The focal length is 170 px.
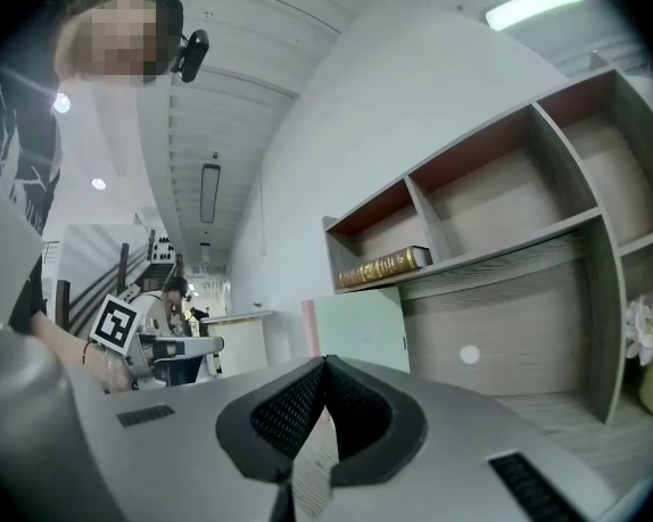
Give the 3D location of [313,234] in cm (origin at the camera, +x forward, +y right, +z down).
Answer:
(90.2, -6.9, -13.9)

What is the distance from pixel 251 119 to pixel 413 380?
220.2 centimetres

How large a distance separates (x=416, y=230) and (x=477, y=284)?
0.213 meters

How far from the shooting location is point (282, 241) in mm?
1241

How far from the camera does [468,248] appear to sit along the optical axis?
1.119ft

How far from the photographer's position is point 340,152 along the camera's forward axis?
29.21 inches

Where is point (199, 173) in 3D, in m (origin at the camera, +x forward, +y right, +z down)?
(1.853, -1.665, -1.187)

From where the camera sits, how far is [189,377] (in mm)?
201

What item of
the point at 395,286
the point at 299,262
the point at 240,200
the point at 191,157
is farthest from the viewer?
the point at 240,200

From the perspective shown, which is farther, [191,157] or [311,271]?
[191,157]

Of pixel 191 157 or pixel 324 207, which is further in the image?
pixel 191 157

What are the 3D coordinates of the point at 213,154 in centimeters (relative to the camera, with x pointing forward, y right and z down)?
(166.8, -133.7, -129.9)

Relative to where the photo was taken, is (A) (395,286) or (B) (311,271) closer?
(A) (395,286)

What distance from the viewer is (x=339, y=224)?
541mm

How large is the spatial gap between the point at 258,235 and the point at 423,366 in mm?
1801

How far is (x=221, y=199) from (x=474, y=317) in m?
3.154

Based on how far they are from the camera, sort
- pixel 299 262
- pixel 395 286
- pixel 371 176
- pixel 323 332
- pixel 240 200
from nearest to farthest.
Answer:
pixel 323 332 < pixel 395 286 < pixel 371 176 < pixel 299 262 < pixel 240 200

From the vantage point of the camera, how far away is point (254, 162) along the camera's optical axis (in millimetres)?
1976

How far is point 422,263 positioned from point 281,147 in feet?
5.227

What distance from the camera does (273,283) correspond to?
1.368 m

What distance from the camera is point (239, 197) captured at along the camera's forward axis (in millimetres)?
2525

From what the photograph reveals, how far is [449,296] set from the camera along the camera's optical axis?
368mm

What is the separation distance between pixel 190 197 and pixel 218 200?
1.486 feet
